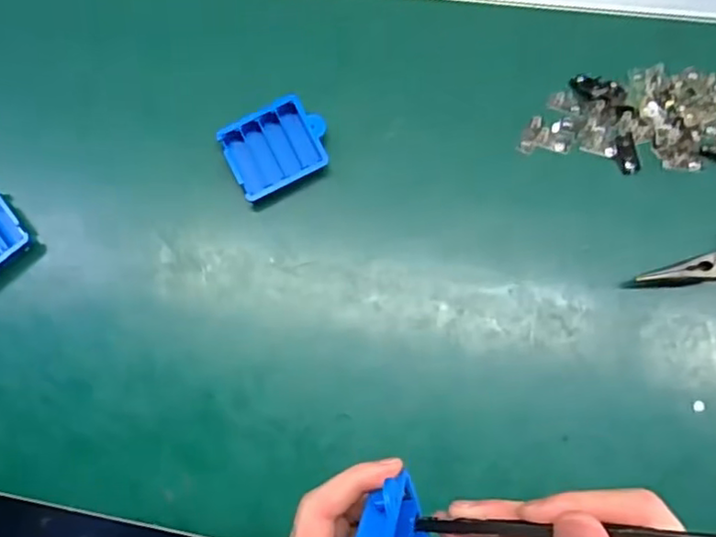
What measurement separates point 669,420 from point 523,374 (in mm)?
103

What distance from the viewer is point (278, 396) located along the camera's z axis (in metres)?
0.45

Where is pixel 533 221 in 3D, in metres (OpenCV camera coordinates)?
(0.127, -0.032, 0.484)

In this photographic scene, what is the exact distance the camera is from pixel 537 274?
1.562 feet

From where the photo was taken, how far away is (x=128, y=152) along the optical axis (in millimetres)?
503

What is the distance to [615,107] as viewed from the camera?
19.65 inches

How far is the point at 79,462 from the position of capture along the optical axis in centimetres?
43.0

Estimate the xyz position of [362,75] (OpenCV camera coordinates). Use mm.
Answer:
(0, -147, 500)

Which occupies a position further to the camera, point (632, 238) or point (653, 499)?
point (632, 238)

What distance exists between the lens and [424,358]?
461 millimetres

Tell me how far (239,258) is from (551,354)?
0.24 m

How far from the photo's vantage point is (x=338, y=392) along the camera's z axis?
1.487 feet

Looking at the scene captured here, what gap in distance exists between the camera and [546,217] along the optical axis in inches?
19.10

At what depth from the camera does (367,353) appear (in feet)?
1.51

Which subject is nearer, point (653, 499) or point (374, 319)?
point (653, 499)

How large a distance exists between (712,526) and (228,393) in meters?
0.35

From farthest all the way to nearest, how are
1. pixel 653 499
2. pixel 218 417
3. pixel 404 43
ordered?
pixel 404 43, pixel 218 417, pixel 653 499

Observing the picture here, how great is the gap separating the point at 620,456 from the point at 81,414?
397 mm

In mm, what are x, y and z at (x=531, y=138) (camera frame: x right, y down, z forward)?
(126, -95, 497)

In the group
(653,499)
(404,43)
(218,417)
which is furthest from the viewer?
(404,43)

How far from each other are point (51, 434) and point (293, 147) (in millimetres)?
291

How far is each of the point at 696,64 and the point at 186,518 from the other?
0.50 meters
